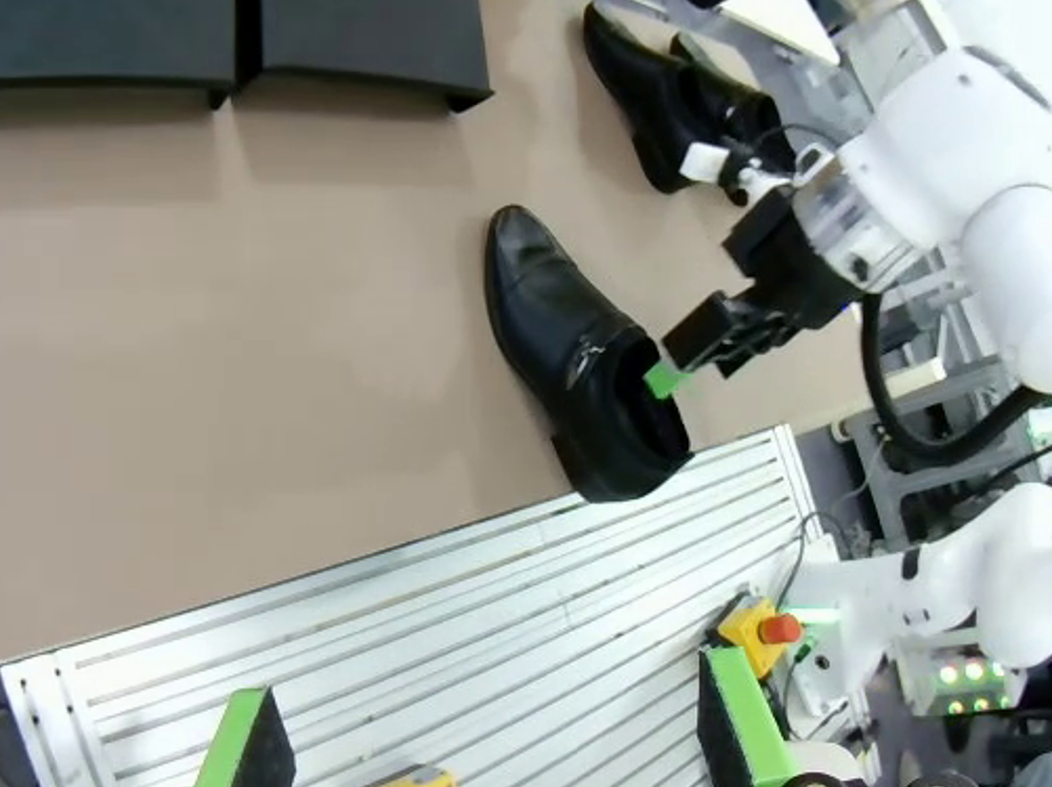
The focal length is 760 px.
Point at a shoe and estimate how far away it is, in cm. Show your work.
Location: (572, 347)
Edges: (521, 379), (630, 321)
Apparent size = √((630 - 521)² + (379 - 321)²) = 123 px
True size ≈ 10.2 cm
Distance from the camera = focal length × true size / apparent size = 760 × 10.2 / 123 = 63.0 cm
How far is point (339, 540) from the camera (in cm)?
51.3
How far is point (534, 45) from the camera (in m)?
0.76
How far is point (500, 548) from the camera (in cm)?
75.4
